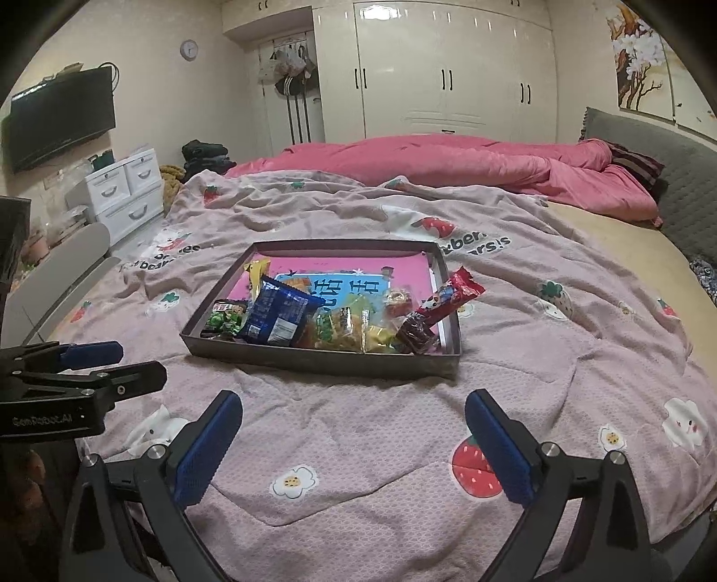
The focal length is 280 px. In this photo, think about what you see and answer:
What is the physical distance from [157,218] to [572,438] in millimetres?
1890

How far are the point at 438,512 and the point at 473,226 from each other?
481 mm

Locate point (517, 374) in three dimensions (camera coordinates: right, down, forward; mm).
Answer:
(152, 58, 222)

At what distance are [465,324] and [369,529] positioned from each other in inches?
9.32

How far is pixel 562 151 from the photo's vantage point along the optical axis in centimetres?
92.6

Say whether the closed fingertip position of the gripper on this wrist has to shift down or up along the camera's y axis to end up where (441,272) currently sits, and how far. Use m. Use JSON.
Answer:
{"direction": "up", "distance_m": 0.091}

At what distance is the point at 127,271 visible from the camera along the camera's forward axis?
1.343ft

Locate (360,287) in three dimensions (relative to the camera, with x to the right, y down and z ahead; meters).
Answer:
(0.007, -0.034, 0.366)

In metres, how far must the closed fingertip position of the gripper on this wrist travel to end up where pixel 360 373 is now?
0.129

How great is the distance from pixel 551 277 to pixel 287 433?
15.27 inches

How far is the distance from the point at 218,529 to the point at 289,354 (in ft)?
0.573

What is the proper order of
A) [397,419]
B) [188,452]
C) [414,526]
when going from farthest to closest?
[397,419] > [414,526] > [188,452]

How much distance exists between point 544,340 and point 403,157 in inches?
27.44

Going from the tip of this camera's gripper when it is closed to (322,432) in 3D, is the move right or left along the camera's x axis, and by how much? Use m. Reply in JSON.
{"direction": "left", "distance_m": 0.028}

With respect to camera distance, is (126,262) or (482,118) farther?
(482,118)

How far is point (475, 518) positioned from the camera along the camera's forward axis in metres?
0.135

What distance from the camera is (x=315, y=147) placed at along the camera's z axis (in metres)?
1.357

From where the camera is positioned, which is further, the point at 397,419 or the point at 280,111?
the point at 280,111

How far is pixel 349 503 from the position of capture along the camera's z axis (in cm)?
16.4

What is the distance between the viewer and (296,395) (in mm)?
248

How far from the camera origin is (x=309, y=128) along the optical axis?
8.953 ft

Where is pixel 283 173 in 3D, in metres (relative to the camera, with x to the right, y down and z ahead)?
(-0.203, -0.397, 0.692)

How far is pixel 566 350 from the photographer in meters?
0.240

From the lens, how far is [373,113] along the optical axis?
208.9 cm

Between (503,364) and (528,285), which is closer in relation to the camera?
(503,364)

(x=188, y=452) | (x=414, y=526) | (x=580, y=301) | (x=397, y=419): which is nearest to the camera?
(x=188, y=452)

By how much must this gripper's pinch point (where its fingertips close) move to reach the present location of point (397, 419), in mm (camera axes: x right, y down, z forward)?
(35, 54, 91)
